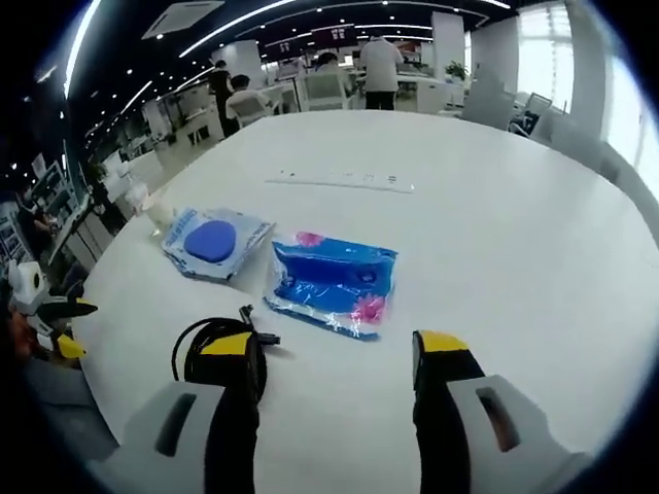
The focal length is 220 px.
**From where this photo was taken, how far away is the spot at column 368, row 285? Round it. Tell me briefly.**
The camera is separated from the spot at column 368, row 285 by 21 centimeters.

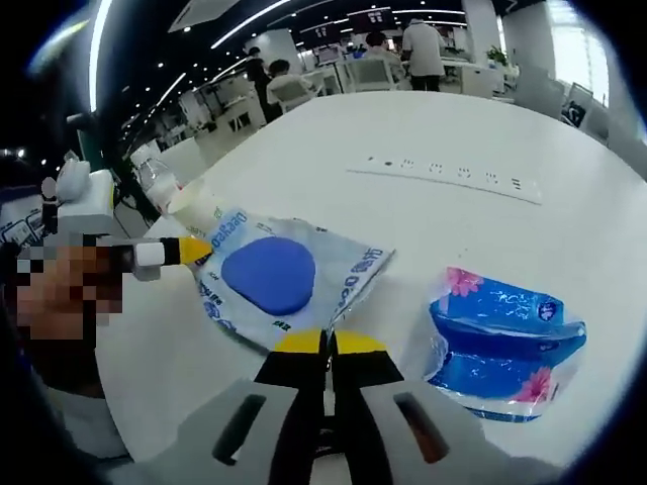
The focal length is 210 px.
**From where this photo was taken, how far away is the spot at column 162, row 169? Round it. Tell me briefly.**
The camera is separated from the spot at column 162, row 169 by 23 centimeters.

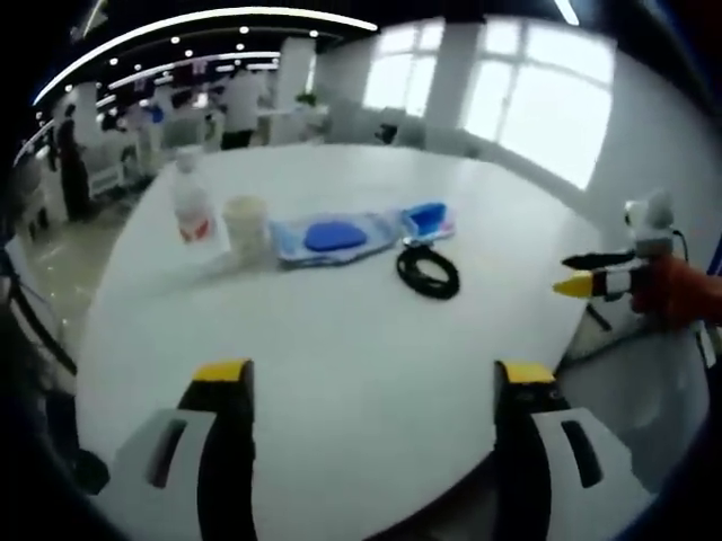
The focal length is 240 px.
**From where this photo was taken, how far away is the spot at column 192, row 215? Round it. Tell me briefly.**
The camera is separated from the spot at column 192, row 215 by 22 centimeters.

